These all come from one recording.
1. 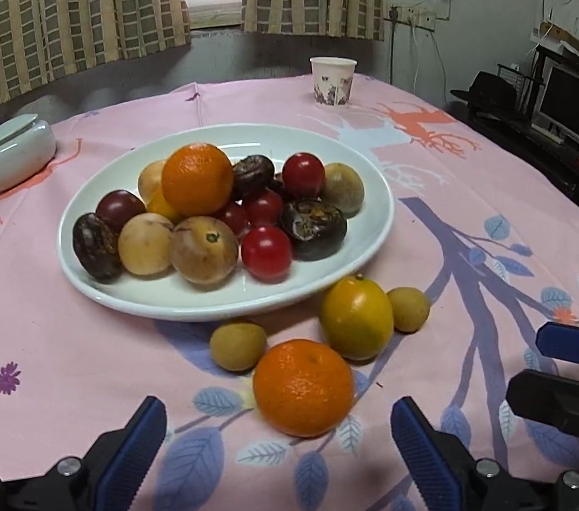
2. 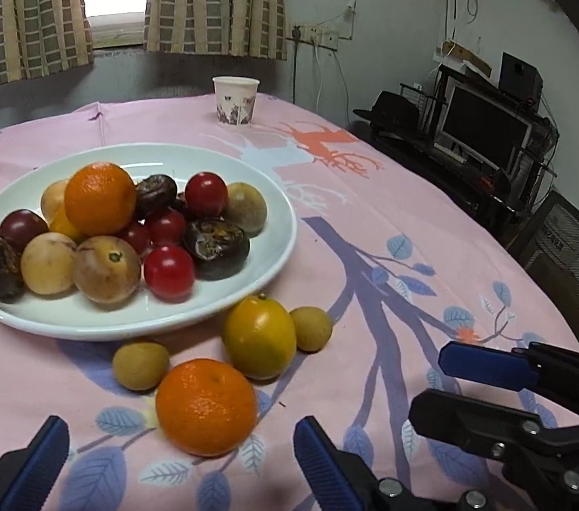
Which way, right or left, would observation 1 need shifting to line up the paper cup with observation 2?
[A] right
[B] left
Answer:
B
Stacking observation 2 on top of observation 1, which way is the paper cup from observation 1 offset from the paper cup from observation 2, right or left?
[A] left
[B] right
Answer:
B
